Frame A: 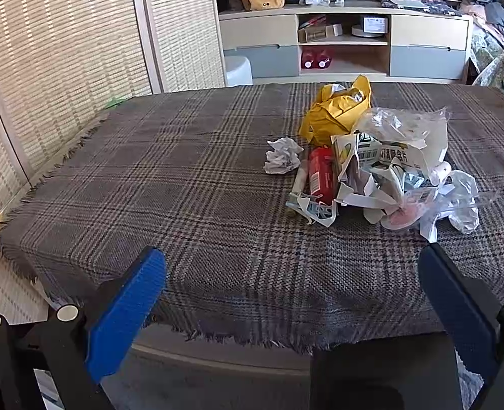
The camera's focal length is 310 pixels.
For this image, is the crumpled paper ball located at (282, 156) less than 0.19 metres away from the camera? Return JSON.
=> {"result": false}
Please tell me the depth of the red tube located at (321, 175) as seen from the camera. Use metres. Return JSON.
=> {"result_m": 0.354}
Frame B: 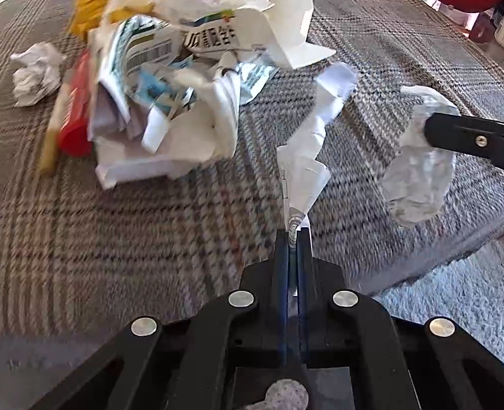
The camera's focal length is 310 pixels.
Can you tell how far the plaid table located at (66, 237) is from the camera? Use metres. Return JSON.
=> {"result_m": 0.151}
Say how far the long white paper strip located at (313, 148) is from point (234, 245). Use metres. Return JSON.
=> {"result_m": 0.065}
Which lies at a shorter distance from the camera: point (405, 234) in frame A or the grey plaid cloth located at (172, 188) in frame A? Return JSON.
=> {"result": "point (405, 234) in frame A"}
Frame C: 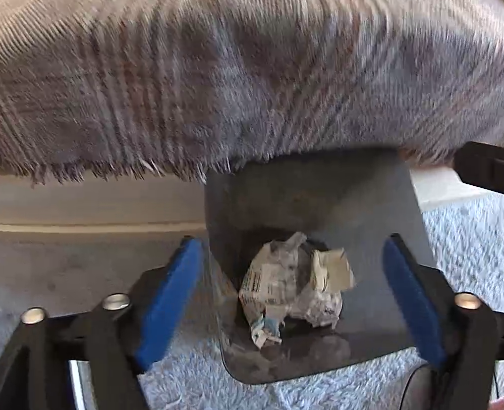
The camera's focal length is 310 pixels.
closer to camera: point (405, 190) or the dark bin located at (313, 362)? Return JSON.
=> {"result": "dark bin located at (313, 362)"}
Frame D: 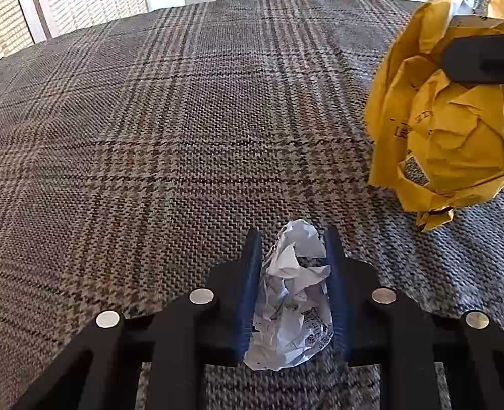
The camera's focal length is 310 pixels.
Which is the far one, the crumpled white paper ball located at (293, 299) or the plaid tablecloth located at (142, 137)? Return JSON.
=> {"result": "plaid tablecloth"}
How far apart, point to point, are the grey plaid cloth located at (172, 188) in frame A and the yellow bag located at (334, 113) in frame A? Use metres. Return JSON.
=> {"result_m": 0.242}
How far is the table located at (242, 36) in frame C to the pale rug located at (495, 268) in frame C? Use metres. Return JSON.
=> {"result_m": 0.623}
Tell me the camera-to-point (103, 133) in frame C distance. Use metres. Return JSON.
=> {"result_m": 0.195}
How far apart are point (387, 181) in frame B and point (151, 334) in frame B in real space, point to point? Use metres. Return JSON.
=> {"result_m": 0.145}
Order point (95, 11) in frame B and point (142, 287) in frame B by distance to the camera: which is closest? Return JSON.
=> {"result": "point (142, 287) in frame B"}
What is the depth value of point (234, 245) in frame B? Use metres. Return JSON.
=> {"result_m": 0.157}
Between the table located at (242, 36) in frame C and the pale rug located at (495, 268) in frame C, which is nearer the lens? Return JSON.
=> {"result": "table"}
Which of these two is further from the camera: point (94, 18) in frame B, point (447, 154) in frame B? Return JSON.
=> {"result": "point (94, 18) in frame B"}
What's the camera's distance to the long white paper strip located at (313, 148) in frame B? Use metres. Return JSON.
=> {"result_m": 0.124}
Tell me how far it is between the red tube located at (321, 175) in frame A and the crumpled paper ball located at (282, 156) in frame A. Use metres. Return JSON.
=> {"result_m": 0.068}
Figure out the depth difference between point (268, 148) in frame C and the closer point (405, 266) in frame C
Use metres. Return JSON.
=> {"result_m": 0.157}
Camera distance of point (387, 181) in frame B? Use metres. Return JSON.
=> {"result_m": 0.163}
